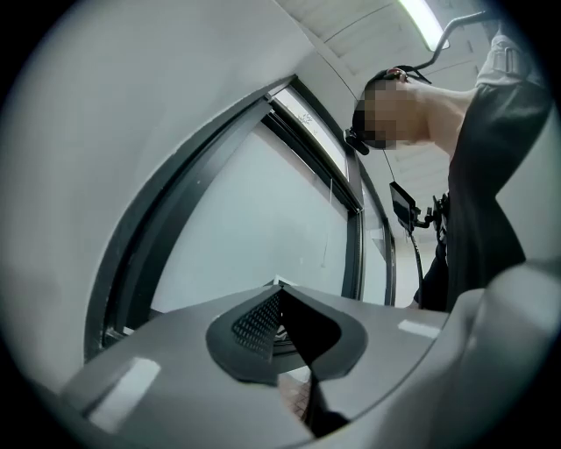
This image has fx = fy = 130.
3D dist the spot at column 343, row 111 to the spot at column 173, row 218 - 150.3 centimetres
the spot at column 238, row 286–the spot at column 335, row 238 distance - 57.0 centimetres
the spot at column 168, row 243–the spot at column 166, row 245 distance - 0.5 centimetres
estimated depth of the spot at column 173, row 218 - 19.3 centimetres
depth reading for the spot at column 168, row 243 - 18.6 centimetres
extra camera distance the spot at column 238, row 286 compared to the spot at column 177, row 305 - 10.9 centimetres
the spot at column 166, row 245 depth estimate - 18.2 centimetres
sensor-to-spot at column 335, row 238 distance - 70.5 centimetres
